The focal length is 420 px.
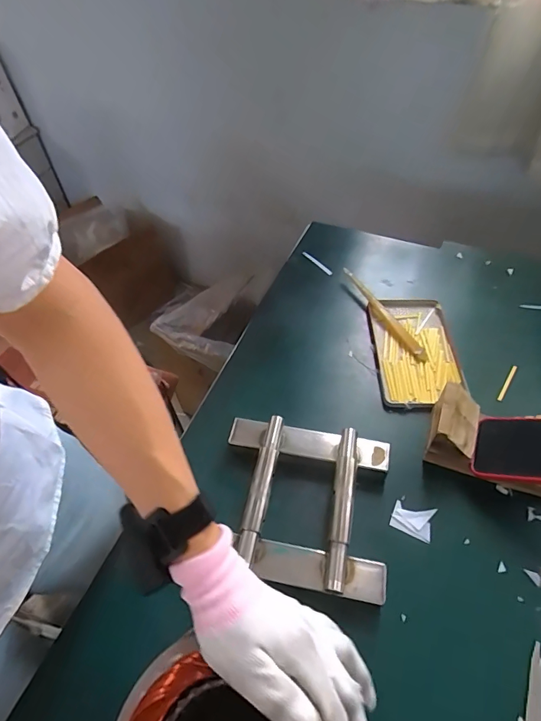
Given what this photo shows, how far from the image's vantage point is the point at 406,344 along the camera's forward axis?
2.079ft

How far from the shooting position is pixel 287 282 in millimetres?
750

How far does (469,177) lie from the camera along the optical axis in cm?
110.1

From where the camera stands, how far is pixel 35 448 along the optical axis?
15.19 inches

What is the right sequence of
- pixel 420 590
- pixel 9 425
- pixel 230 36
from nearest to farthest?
pixel 9 425
pixel 420 590
pixel 230 36

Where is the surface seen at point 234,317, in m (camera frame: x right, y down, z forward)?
(-0.099, -0.118, 1.133)

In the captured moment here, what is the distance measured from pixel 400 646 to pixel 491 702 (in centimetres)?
8.3

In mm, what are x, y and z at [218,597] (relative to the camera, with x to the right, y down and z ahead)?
(-35, 159, 280)

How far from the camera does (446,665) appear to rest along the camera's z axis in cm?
39.2

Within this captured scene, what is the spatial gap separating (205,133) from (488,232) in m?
0.979

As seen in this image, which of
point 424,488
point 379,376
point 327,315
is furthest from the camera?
point 327,315

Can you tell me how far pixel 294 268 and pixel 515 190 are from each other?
0.718 metres

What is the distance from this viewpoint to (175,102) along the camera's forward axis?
52.91 inches

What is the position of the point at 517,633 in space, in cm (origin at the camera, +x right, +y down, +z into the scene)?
(23.8, 26.5, 40.3)

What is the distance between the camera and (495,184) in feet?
3.588

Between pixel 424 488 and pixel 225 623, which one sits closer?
pixel 225 623

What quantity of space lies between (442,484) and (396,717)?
0.766 ft

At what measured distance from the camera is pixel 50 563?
437 mm

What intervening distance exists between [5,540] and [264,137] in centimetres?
141.4

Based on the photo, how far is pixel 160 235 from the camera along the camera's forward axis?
1621 mm

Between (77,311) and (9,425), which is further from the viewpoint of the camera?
(9,425)

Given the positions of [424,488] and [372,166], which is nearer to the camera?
[424,488]

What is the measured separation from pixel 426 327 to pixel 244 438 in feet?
1.122
